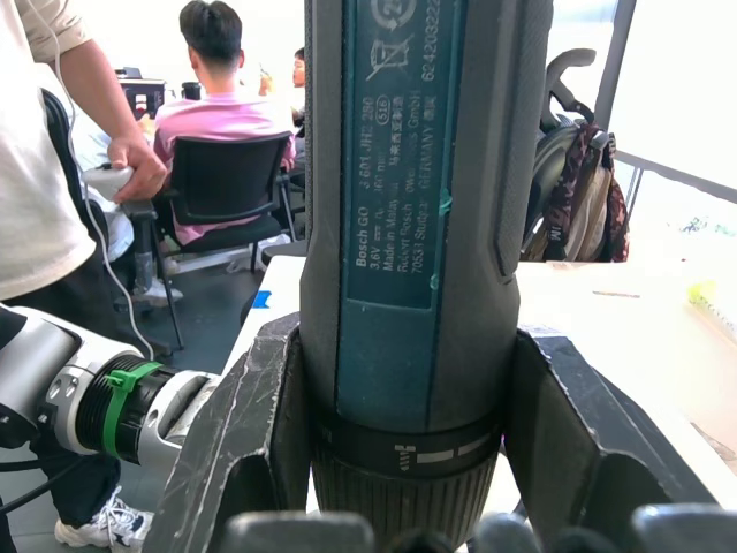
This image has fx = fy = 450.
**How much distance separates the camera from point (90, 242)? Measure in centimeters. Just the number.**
78.2

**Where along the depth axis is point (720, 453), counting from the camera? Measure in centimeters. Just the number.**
34.1

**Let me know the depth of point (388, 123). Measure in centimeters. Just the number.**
6.0

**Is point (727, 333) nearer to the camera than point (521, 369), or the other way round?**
point (521, 369)

